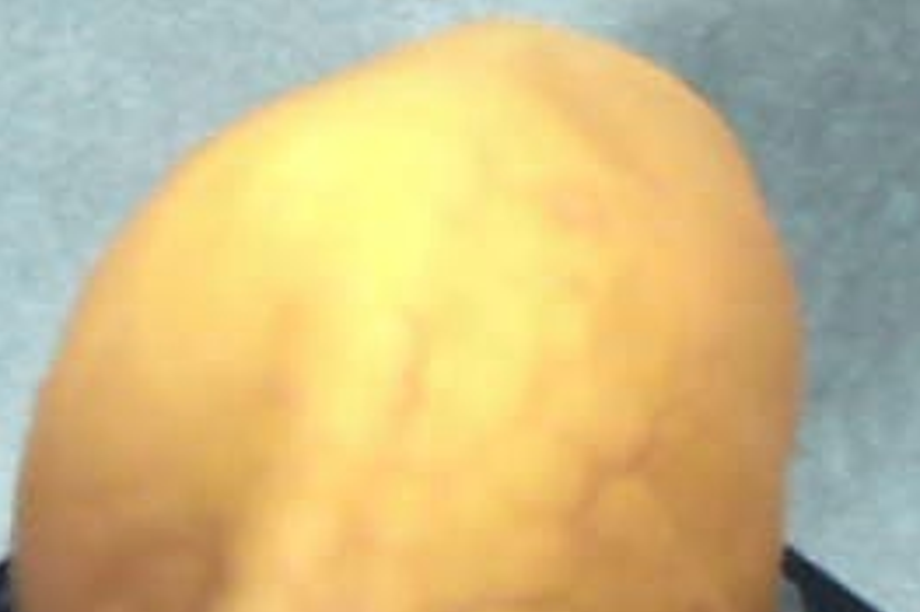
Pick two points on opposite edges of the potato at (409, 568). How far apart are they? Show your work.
Real span ~ 5.0 cm
Edge pixels: (12, 568), (778, 568)
Span in the image = 778 - 12 = 766 px
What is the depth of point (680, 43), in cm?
23.4
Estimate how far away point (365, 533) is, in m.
0.086
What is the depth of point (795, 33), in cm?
23.2
